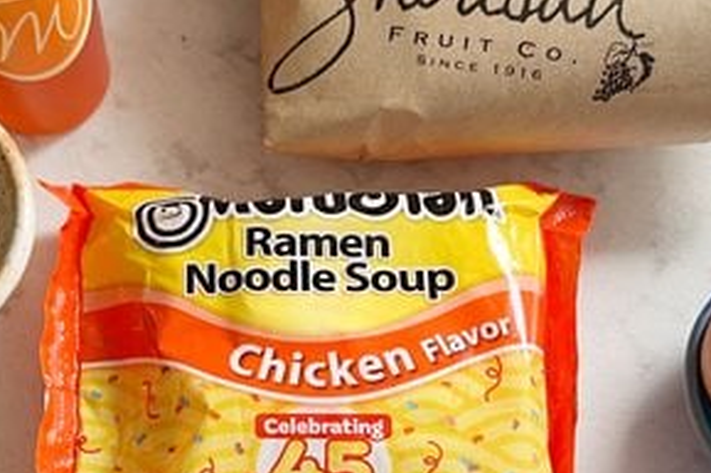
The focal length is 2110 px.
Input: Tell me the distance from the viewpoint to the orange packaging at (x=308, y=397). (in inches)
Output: 21.3 in
